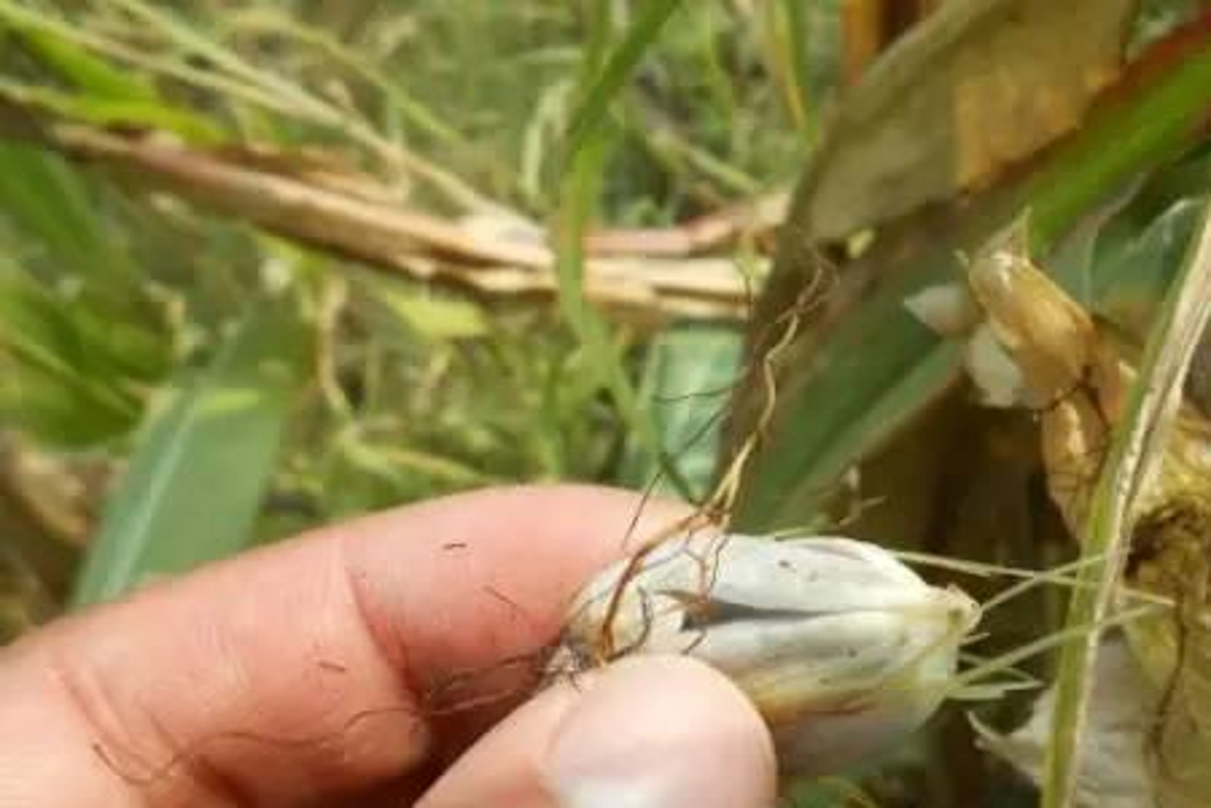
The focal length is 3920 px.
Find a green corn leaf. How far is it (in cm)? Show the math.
Pixel: (203, 461)
Opposite edges: (82, 604), (297, 321)
Span in the image = √((297 - 82)² + (604 - 321)²) = 355 px
Real span ≈ 9.0 cm
Depth = focal length × real span / span in the image = 3920 × 9.0 / 355 = 99.4 cm
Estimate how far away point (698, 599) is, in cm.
63.2
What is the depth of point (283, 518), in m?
1.046
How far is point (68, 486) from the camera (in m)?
1.068
